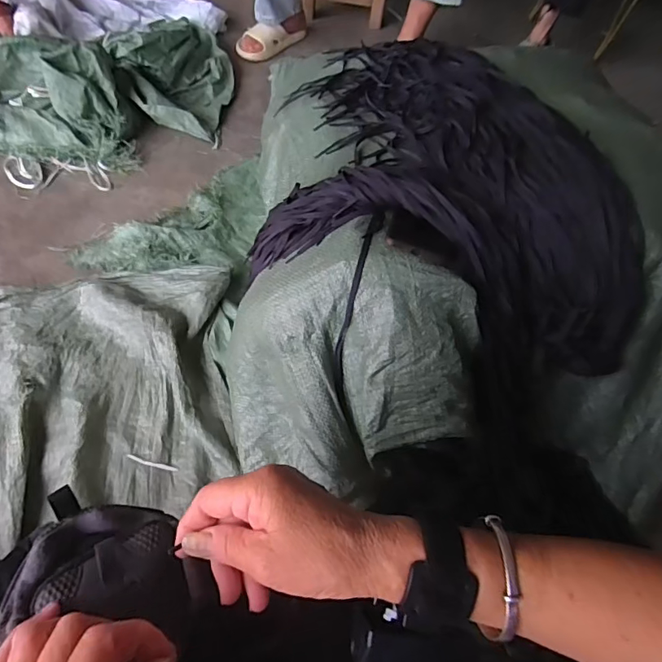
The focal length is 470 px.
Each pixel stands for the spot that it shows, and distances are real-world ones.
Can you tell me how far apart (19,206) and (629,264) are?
1.239 meters

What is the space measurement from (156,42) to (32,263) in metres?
0.762

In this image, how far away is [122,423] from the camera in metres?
0.816

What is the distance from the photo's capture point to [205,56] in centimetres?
141.4

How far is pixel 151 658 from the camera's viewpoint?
9.63 inches

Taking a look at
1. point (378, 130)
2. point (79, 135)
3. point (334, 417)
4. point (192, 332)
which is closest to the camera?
point (334, 417)

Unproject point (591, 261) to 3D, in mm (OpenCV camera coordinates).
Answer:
(357, -95, 656)

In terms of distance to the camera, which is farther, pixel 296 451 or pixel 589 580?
pixel 296 451

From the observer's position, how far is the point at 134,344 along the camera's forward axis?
892 mm

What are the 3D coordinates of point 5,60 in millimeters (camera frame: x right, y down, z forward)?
(-914, -758, 1262)

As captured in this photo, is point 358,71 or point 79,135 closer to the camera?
point 358,71

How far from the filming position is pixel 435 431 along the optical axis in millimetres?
591

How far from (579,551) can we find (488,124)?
2.110ft

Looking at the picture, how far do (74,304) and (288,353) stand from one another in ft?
1.822

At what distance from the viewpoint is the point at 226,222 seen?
108.2 centimetres

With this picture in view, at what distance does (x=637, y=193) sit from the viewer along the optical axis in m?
0.705

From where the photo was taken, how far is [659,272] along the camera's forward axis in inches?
28.26

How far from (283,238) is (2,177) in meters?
0.897

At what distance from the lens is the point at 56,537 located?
323 millimetres

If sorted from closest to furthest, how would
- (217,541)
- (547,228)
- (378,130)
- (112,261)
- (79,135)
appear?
(217,541) < (547,228) < (378,130) < (112,261) < (79,135)

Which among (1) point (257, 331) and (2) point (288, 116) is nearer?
(1) point (257, 331)

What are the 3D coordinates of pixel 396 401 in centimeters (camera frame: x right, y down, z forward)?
(8.0, 8.6, 58.3)

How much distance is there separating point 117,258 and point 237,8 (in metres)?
1.263
